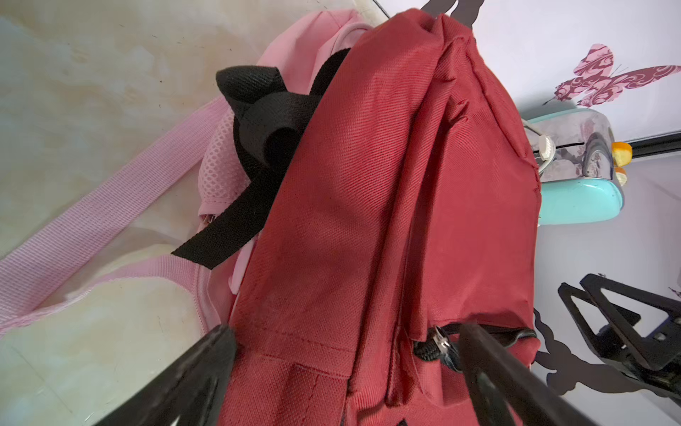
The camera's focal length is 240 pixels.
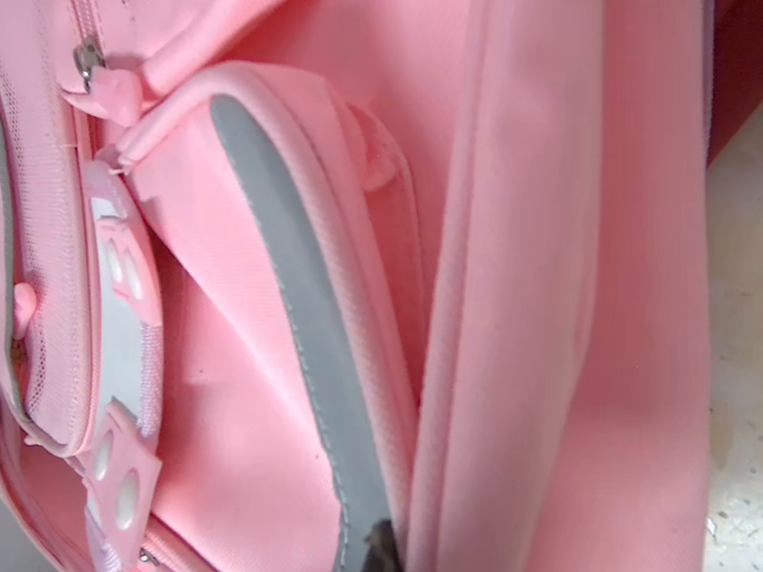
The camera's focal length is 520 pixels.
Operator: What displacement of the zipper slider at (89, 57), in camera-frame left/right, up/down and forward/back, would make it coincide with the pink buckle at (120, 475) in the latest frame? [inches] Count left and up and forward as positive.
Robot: [-0.3, -5.3, 0.2]
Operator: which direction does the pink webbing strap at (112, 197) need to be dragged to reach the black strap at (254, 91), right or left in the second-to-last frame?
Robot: right
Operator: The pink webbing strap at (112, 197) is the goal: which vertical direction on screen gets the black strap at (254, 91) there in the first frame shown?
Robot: down
